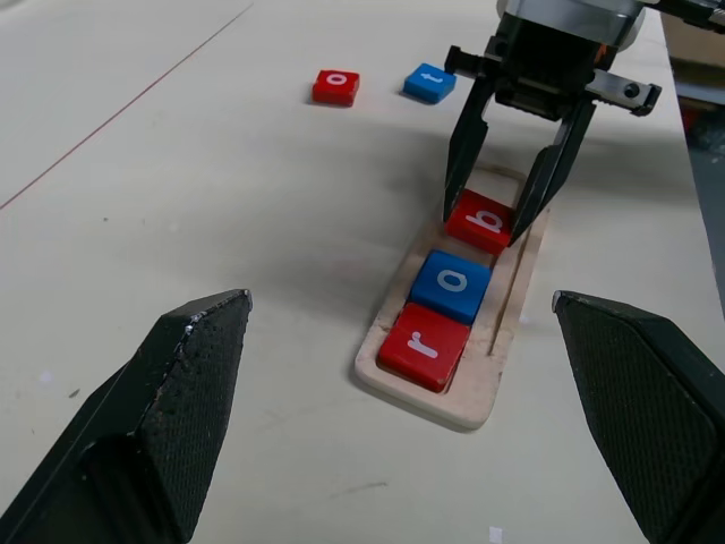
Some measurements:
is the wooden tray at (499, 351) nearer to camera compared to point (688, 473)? no
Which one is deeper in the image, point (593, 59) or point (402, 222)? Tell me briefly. point (402, 222)
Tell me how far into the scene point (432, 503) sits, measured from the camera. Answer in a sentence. Point (432, 503) sits about 0.165 meters away.
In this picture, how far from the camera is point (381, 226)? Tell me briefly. 0.255 meters.
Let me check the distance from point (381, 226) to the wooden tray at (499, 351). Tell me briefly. About 0.096 meters, straight-line.
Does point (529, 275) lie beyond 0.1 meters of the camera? yes
